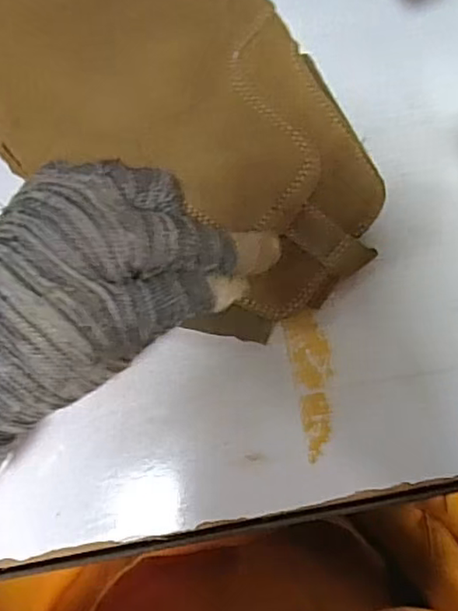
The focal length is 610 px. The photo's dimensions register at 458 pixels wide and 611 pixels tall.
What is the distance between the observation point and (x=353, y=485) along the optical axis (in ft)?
0.975

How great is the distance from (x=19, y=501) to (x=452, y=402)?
0.217m

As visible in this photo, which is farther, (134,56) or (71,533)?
(71,533)

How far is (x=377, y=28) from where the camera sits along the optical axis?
0.339 metres

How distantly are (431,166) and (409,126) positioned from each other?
0.025m

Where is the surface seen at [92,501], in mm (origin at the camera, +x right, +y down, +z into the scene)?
(-66, 94, 296)

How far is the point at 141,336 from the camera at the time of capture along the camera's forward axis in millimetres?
249

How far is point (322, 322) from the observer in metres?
0.311

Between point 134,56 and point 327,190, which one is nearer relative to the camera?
point 134,56

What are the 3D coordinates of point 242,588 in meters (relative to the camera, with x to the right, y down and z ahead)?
(0.008, 0.172, 0.374)

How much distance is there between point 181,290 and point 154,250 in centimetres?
2.6

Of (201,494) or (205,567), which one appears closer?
(201,494)

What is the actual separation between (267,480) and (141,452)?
0.062 metres

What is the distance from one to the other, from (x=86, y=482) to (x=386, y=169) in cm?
22.2

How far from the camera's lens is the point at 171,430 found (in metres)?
0.301

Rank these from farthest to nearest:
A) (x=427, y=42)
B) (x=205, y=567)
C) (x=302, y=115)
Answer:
(x=205, y=567)
(x=427, y=42)
(x=302, y=115)

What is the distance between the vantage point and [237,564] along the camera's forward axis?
387 mm

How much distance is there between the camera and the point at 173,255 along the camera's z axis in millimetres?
247

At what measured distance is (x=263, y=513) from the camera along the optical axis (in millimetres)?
294

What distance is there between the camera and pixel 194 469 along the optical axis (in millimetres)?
298

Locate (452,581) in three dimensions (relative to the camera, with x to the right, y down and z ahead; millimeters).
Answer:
(139, 171, 385)

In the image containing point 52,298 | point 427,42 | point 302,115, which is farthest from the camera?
point 427,42

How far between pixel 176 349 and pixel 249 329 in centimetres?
3.9
